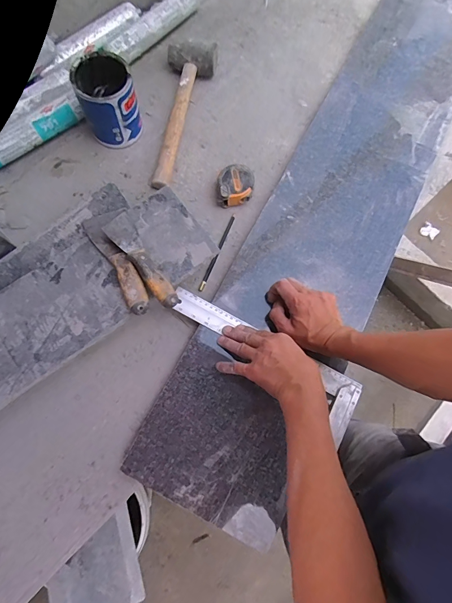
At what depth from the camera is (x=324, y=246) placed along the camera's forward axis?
0.654 metres

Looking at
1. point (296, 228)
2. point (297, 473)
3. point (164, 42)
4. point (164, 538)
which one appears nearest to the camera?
point (297, 473)

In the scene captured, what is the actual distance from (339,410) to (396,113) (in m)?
0.637

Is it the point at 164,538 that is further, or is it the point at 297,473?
the point at 164,538

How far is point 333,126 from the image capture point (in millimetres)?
725

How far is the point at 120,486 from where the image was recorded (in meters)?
0.549

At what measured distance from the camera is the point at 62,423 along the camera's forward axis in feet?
1.856

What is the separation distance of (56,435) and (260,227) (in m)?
0.497

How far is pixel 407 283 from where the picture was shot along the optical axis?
1.375m

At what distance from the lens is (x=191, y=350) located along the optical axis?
0.586 m

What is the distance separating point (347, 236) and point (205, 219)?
273 mm

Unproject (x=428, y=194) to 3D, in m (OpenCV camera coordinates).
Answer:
(0.427, -0.225, 0.733)

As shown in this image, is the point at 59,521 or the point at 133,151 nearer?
the point at 59,521

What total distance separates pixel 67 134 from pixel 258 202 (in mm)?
408

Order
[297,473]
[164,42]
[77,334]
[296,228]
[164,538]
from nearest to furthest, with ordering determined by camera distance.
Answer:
[297,473], [77,334], [296,228], [164,42], [164,538]

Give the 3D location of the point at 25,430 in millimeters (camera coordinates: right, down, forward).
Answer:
(-324, 208, 561)

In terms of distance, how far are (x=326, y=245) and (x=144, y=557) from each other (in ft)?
3.956

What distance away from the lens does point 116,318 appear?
53.9 cm

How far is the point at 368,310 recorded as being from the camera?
2.083 feet

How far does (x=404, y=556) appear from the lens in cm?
27.6

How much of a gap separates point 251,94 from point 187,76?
142mm

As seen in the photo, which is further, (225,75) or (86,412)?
(225,75)

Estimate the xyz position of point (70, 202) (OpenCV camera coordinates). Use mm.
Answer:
(-297, -188, 664)
